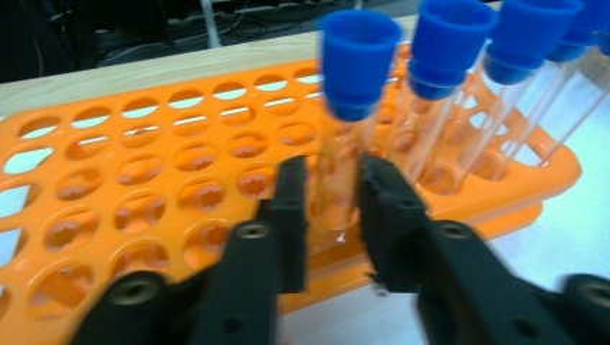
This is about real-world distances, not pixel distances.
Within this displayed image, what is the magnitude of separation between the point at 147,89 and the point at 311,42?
237mm

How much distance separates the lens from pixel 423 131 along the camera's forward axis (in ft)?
0.25

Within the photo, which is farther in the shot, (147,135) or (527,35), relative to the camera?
(147,135)

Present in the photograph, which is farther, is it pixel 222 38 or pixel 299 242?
pixel 222 38

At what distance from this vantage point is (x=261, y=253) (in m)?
0.06

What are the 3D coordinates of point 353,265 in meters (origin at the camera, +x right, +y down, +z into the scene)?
(0.015, 0.028, 0.096)

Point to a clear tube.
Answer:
[346, 144]

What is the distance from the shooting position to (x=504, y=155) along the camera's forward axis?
0.409ft

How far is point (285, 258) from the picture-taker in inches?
3.05

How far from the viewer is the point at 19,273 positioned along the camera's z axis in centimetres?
9.9

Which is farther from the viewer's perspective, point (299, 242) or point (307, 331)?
point (307, 331)

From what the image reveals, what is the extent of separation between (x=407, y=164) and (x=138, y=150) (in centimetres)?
11.2

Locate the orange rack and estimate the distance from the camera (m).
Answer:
[144, 180], 0.131 m

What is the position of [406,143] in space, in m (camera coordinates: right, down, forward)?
(0.027, -0.008, 0.082)

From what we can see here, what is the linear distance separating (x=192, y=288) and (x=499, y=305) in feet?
0.19

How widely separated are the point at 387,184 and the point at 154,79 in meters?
0.29

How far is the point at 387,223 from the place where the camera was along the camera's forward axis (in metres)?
0.07

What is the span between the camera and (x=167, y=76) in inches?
11.97

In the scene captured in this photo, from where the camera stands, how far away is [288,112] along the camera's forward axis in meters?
0.16
